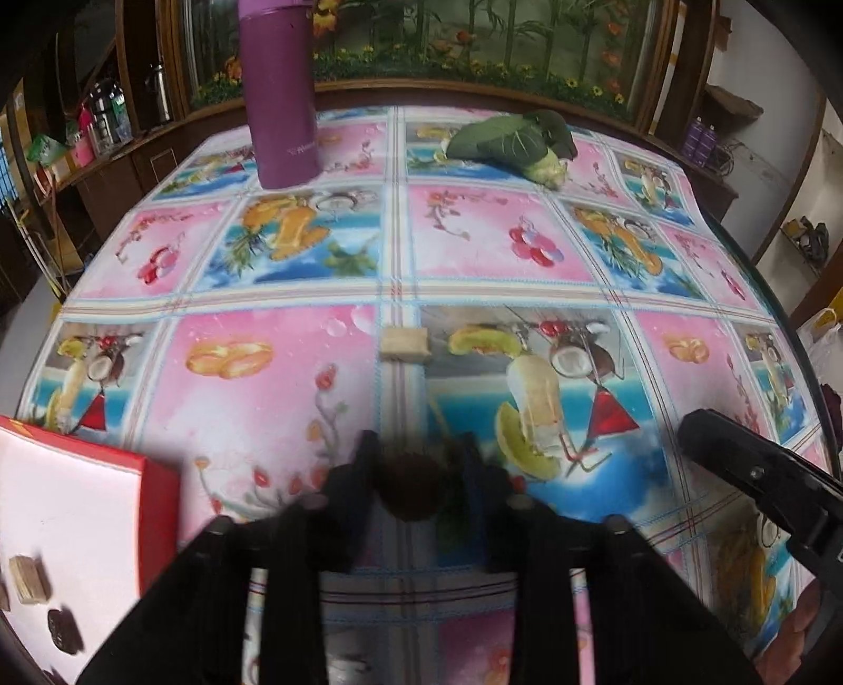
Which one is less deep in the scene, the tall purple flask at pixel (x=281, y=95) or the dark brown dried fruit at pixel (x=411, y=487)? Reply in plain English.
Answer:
Looking at the tall purple flask at pixel (x=281, y=95) and the dark brown dried fruit at pixel (x=411, y=487), the camera sits closer to the dark brown dried fruit.
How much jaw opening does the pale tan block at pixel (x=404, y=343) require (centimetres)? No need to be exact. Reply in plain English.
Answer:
The estimated width of the pale tan block at pixel (x=404, y=343) is 2 centimetres.
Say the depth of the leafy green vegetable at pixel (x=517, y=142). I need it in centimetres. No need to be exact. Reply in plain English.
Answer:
Seen from the camera, the leafy green vegetable at pixel (x=517, y=142) lies at a depth of 26 centimetres.
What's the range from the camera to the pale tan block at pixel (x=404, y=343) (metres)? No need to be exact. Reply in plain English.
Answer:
The pale tan block at pixel (x=404, y=343) sits 0.14 metres from the camera.
